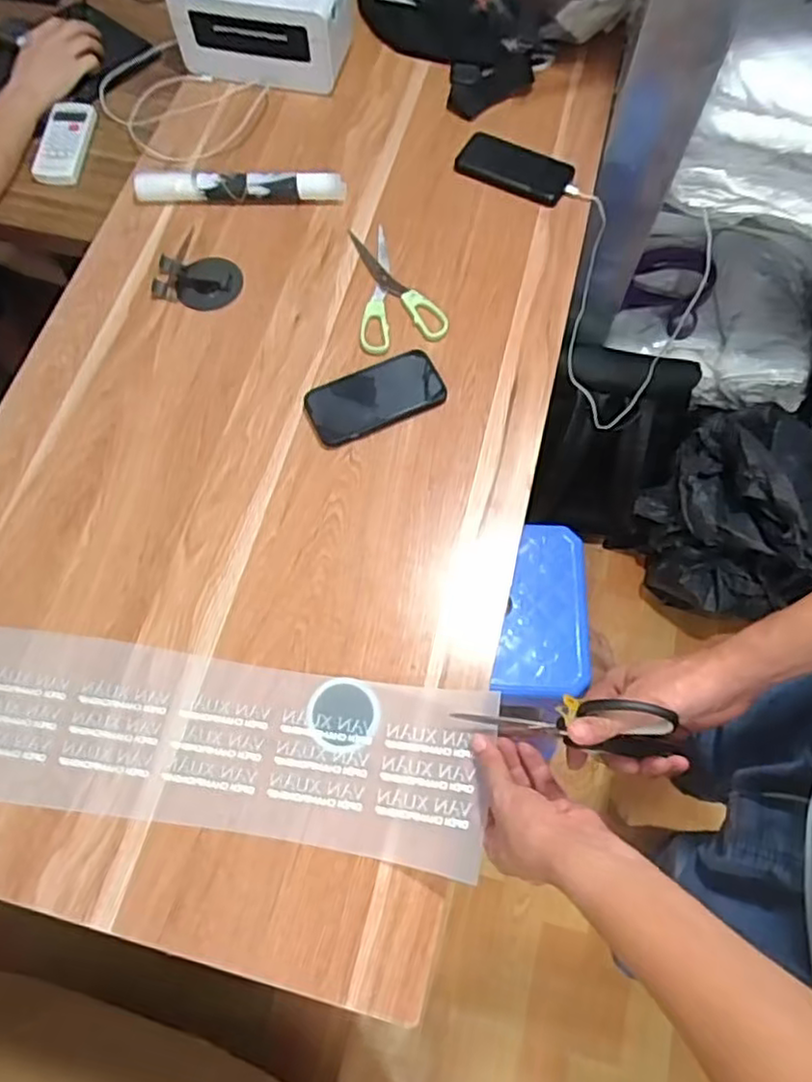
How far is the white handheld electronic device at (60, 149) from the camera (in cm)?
90.0
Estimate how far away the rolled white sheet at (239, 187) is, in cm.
84.7
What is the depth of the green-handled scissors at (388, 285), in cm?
80.6
